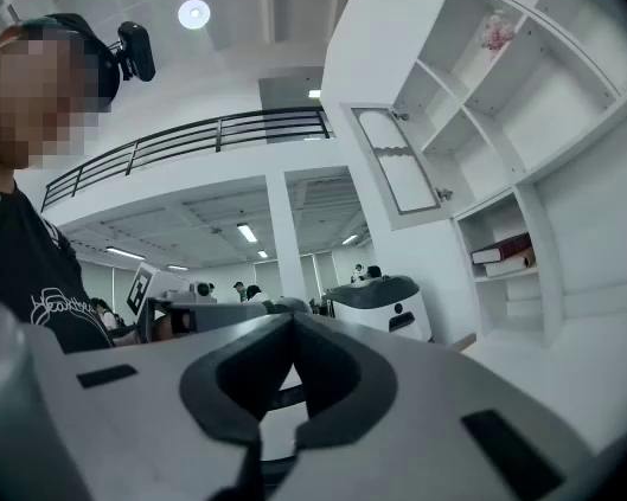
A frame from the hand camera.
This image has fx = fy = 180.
depth order the spot at (197,165) vs the spot at (167,220) - farther	The spot at (167,220).
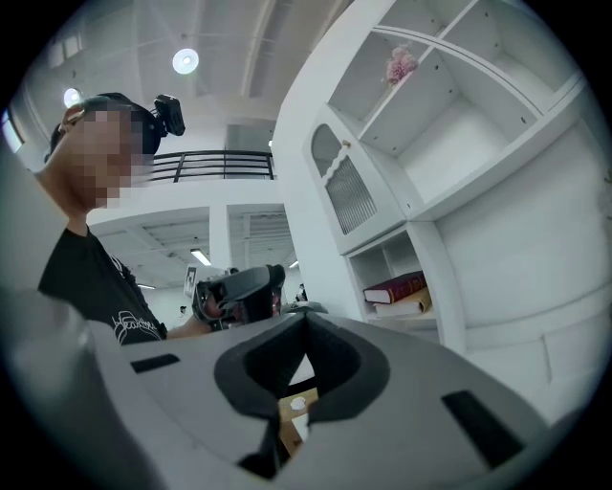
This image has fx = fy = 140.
depth order the spot at (237,292) vs the spot at (331,170) - farther	The spot at (331,170).
